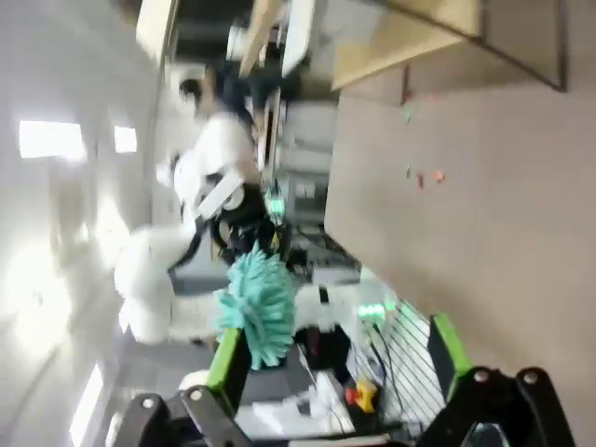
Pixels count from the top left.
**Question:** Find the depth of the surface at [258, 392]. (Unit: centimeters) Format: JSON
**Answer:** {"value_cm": 373.5}

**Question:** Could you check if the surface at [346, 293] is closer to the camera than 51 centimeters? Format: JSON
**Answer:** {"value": false}

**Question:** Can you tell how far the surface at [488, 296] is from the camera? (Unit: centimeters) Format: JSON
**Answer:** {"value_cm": 40.4}

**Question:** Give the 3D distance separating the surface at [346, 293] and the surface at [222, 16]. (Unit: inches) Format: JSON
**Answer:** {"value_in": 226.1}

